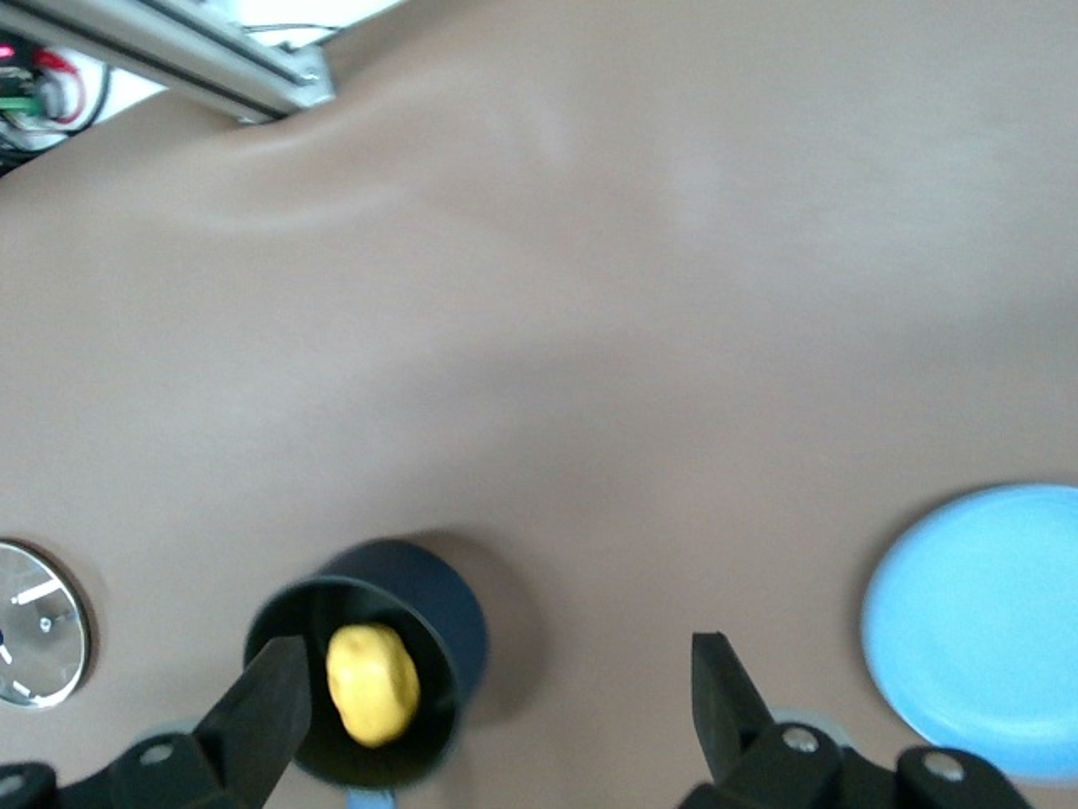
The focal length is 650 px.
Is the yellow potato more than 14 cm wide, edge to edge?
No.
Range to the yellow potato? Use centimeters.
49.4 cm.
